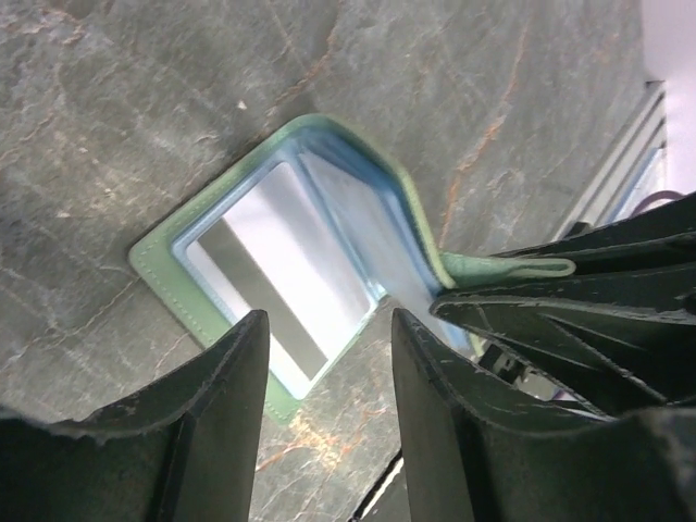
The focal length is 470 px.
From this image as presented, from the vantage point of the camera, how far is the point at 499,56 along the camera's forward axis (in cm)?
28.0

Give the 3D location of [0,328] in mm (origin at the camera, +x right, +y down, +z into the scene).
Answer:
(-101, 20, 133)

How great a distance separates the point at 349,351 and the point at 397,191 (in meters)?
0.122

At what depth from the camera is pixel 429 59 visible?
0.779 ft

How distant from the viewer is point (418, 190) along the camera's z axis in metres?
0.252

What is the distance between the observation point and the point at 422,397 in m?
0.096

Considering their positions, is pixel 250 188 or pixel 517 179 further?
pixel 517 179

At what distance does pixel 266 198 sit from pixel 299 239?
2.3 cm

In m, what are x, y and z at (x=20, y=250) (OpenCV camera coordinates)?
(-0.095, -0.003, 0.133)

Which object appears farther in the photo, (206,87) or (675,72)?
(675,72)

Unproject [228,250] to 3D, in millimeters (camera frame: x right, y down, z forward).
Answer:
(-44, -4, 174)

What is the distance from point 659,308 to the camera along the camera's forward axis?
13.2 centimetres

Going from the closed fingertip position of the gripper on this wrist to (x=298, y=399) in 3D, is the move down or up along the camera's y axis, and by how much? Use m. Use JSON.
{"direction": "down", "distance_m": 0.044}

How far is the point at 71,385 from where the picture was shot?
0.149 meters

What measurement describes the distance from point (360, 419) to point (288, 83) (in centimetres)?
17.4

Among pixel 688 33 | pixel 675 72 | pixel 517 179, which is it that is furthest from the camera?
pixel 675 72

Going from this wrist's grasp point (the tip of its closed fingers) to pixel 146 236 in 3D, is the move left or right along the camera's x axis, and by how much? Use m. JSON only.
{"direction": "left", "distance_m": 0.062}

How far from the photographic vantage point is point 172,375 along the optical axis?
0.092m

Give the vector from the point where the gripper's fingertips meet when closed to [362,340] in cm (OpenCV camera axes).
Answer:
(1.4, 2.2, 9.5)

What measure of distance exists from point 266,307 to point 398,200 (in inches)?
3.05

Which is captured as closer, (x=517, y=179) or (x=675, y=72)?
(x=517, y=179)

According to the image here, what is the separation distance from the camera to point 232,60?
0.547 feet

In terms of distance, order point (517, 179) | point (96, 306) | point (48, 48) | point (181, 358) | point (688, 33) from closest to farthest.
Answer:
point (48, 48) < point (96, 306) < point (181, 358) < point (517, 179) < point (688, 33)

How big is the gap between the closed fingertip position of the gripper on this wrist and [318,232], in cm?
6.2

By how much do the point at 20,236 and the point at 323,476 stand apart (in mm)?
183

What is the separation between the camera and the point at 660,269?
0.456 ft

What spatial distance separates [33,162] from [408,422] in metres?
0.126
